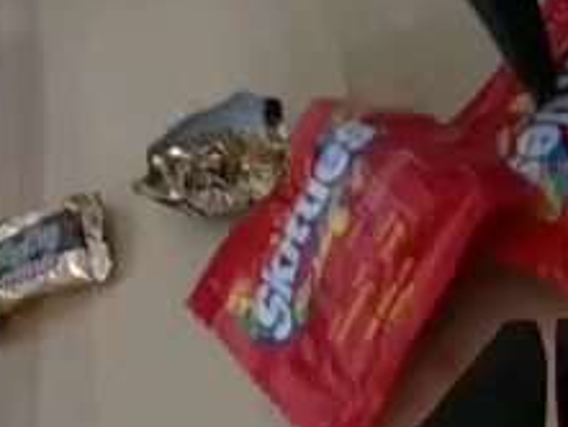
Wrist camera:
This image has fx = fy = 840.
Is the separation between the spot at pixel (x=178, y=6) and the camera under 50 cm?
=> Yes
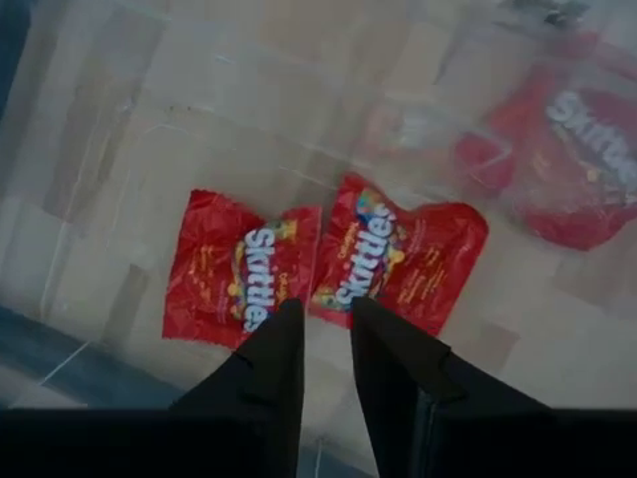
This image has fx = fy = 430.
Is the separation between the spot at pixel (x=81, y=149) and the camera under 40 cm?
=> Yes
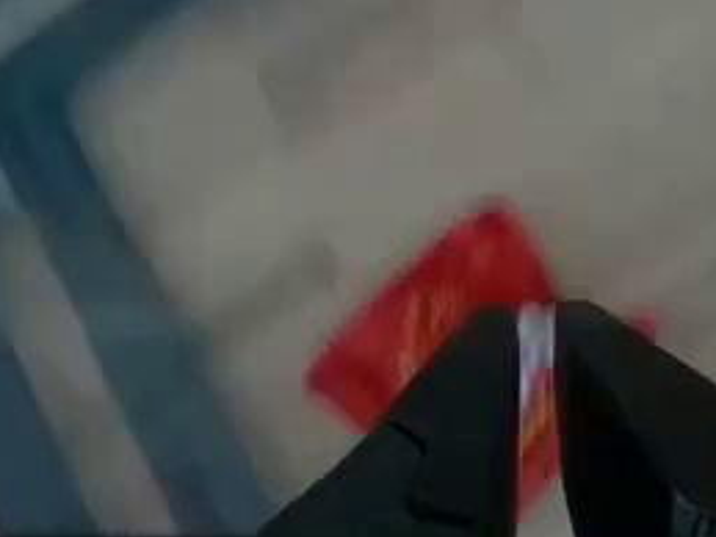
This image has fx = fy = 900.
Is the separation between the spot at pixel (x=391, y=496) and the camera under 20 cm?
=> Yes
